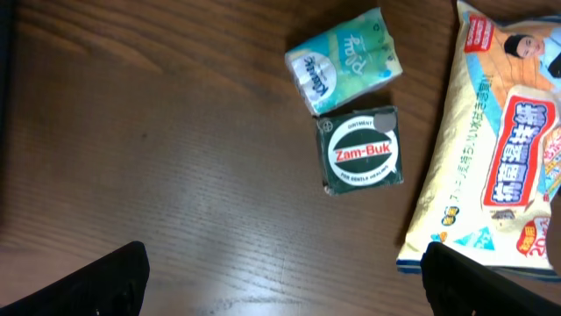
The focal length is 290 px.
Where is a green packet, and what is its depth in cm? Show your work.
Location: (344, 64)
Opposite edges: (296, 85), (393, 40)
Span in pixels = sqrt((393 - 296)^2 + (85 - 40)^2) = 107 px
Actual span ≈ 7.7 cm
Depth = focal length * actual span / span in pixels = 290 * 7.7 / 107 = 20.9 cm
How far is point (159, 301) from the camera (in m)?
0.272
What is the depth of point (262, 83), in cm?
23.6
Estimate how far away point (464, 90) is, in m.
0.207
